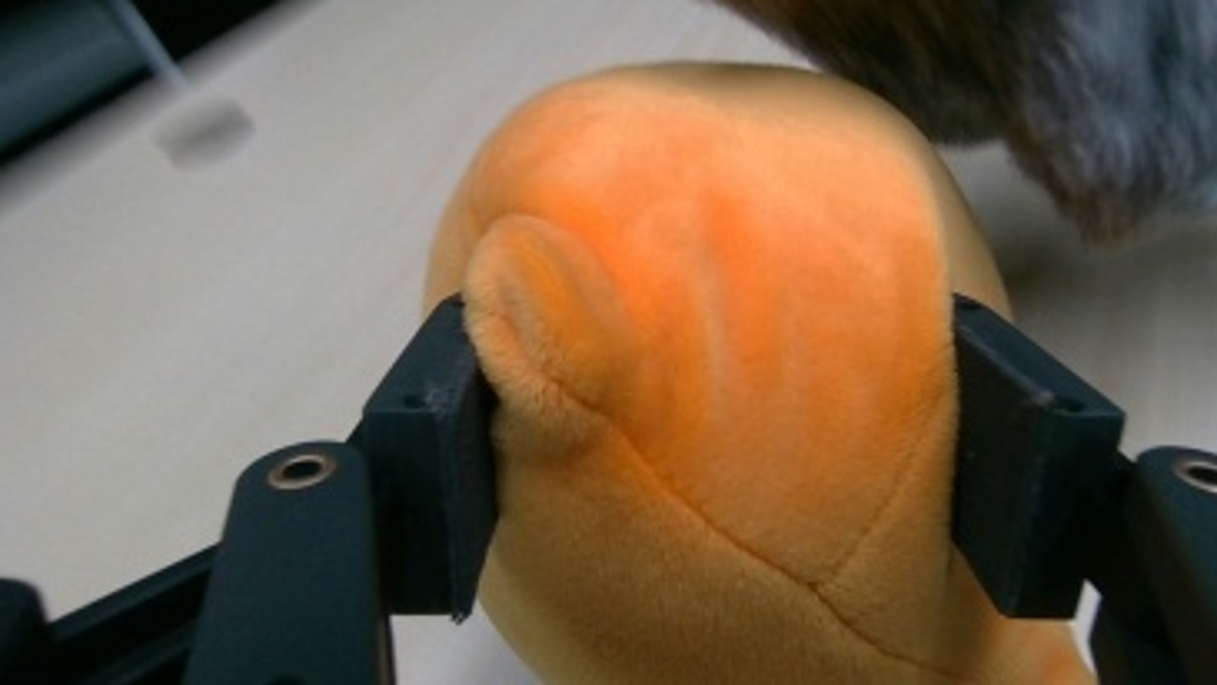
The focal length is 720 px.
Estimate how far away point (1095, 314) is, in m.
0.219
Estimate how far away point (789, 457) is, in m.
0.077
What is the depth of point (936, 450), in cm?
8.1
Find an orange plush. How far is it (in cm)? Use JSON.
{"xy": [706, 251], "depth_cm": 7.8}
